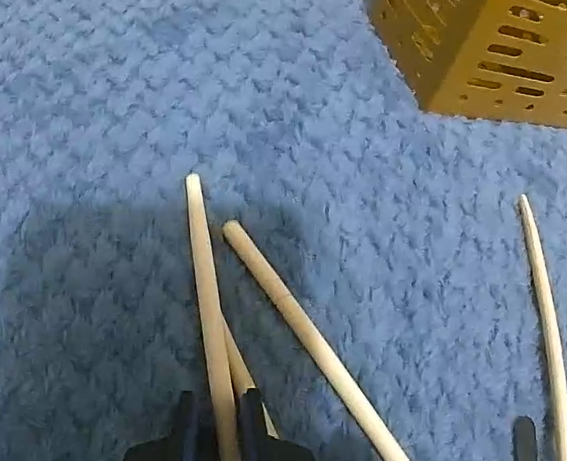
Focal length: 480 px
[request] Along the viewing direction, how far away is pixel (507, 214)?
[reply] 19.0 centimeters
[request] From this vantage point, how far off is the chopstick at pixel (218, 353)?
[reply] 13.1 centimeters
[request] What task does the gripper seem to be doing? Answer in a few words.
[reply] Picking up thin wooden sticks
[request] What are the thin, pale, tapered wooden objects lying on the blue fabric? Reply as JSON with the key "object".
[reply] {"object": "chopsticks"}
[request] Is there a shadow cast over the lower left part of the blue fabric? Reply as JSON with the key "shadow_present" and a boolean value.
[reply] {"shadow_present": true}
